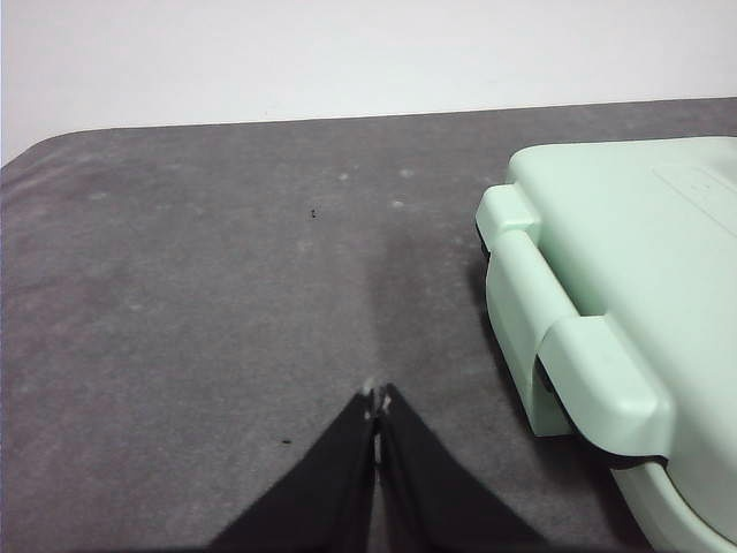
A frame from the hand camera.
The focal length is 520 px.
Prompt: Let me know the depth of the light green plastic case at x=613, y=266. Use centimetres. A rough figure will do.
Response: 22 cm.

